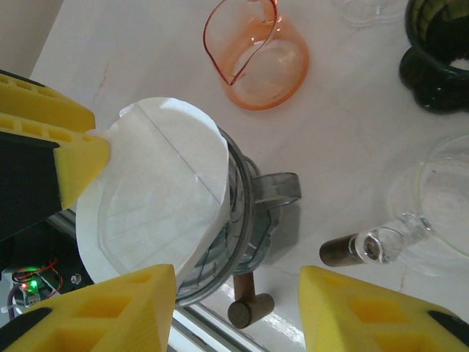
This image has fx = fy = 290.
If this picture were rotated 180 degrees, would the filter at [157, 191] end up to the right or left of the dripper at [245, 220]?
Right.
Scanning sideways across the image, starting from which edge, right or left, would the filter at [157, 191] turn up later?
Right.
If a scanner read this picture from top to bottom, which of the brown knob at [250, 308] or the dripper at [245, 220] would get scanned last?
The brown knob.
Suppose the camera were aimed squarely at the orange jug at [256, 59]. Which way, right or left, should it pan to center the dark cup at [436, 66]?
Right.
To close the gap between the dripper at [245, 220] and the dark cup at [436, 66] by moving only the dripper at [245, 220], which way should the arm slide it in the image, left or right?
Right.
